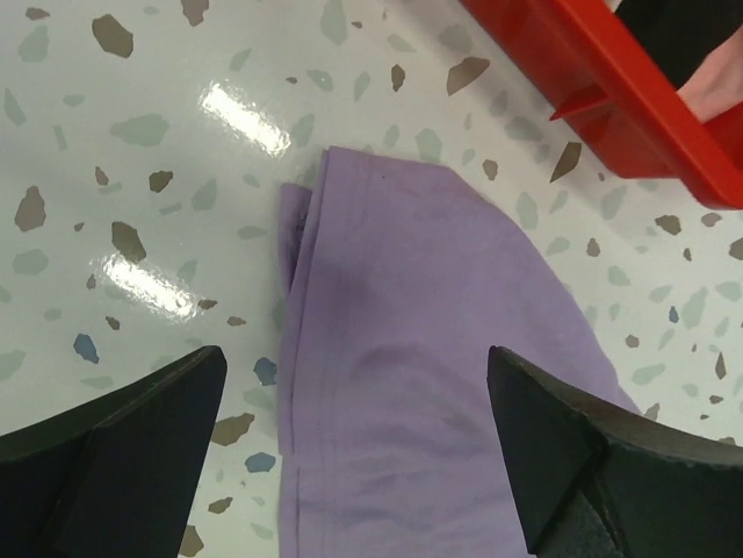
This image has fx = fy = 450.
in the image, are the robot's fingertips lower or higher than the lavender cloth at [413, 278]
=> lower
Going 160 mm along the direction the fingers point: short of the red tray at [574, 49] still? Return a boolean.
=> false
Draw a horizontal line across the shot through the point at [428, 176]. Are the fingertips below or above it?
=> below
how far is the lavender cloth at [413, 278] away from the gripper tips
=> ~101 mm
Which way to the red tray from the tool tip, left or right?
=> right
